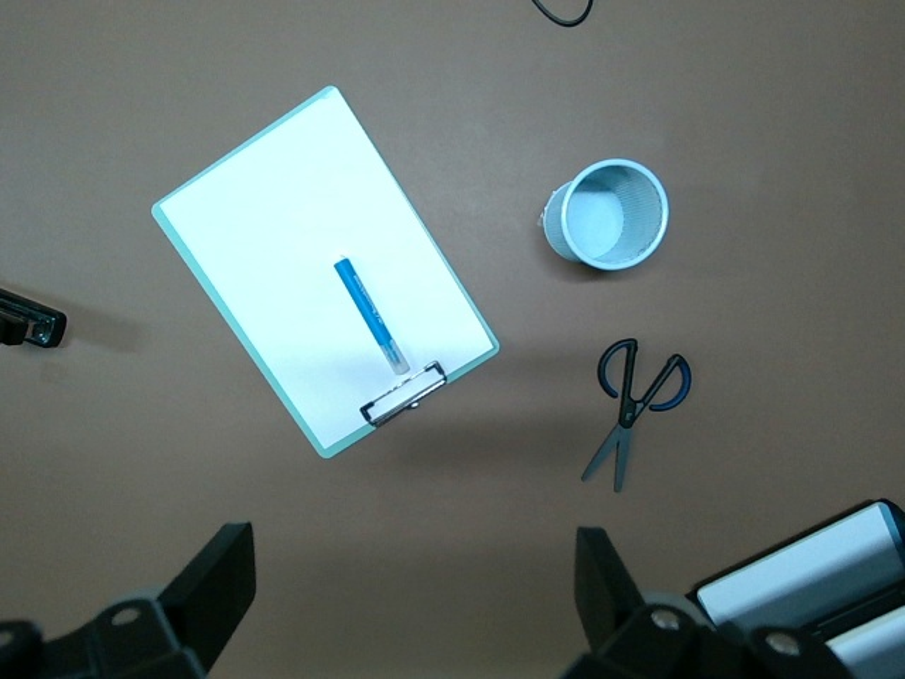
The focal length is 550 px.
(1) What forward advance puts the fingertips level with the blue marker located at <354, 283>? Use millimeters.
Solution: 387 mm
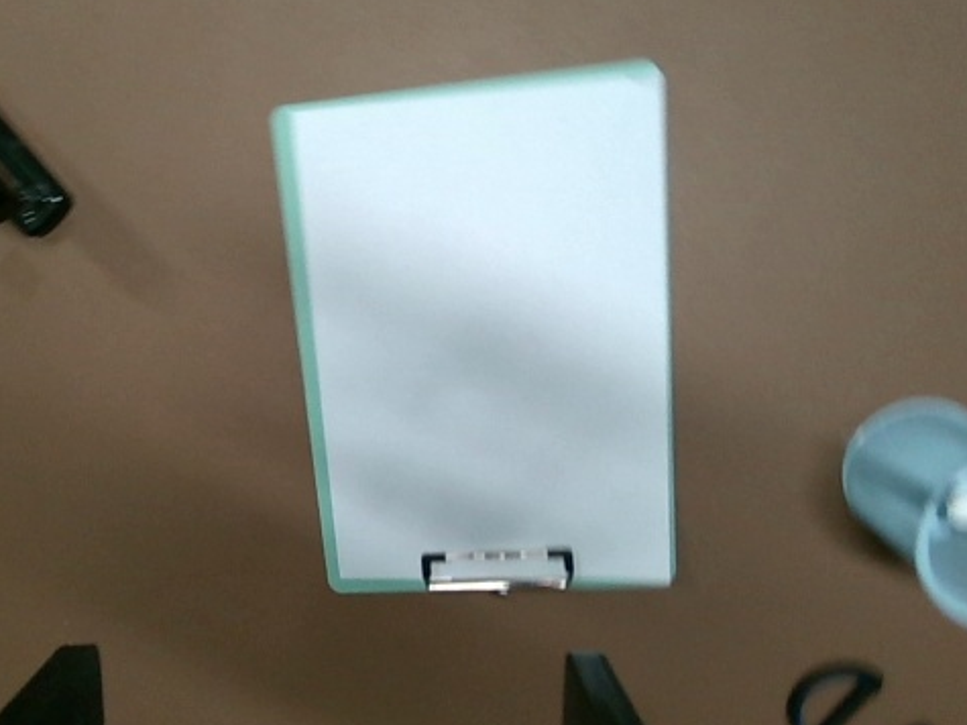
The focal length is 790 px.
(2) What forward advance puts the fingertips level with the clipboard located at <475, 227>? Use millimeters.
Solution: 314 mm
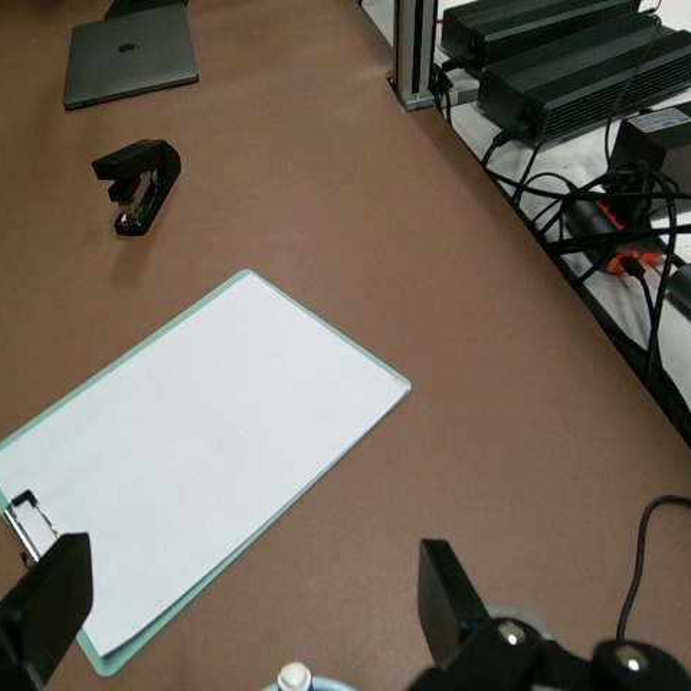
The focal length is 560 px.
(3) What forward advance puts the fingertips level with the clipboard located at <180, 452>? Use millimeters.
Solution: 282 mm
